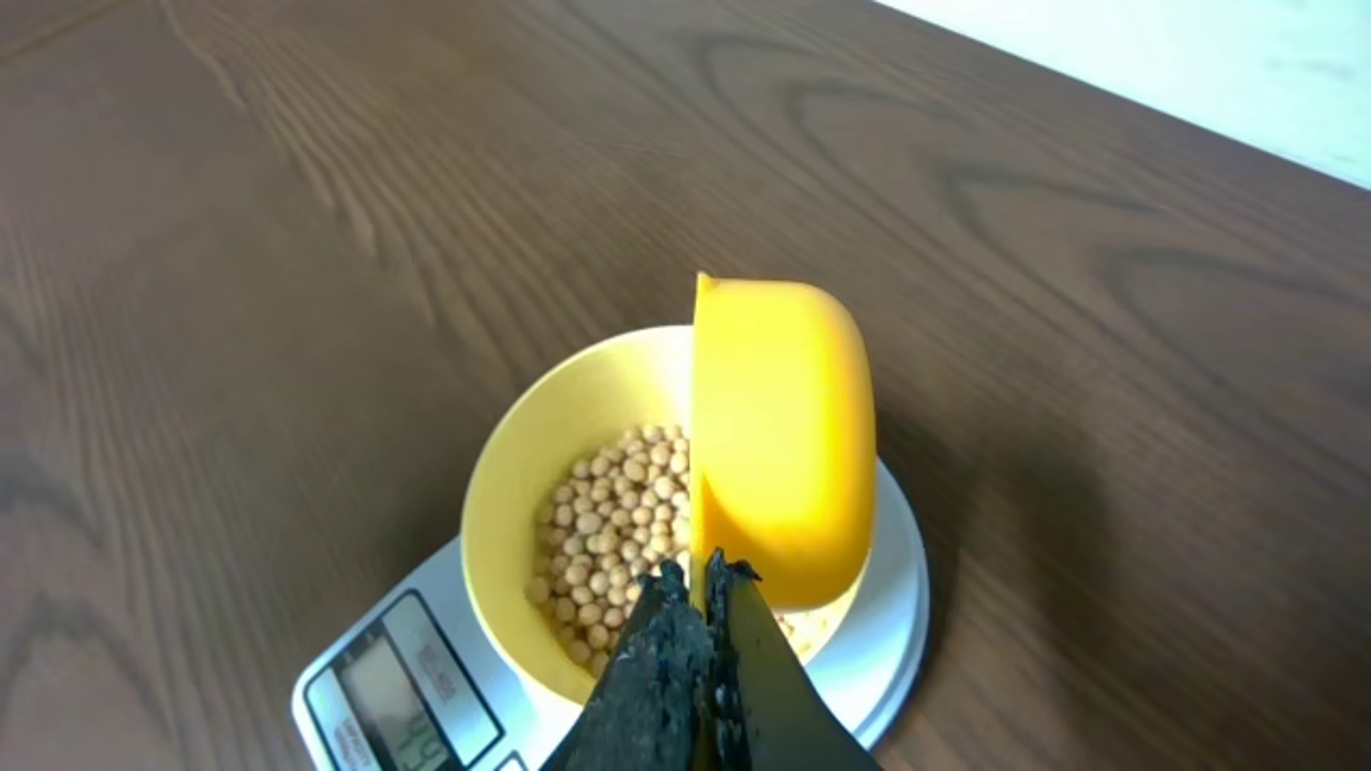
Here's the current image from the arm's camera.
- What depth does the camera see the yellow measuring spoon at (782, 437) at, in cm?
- 11.0 centimetres.
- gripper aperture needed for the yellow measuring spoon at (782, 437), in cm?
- Best guess: 3.1 centimetres.
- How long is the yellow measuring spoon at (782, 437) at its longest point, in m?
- around 0.057 metres
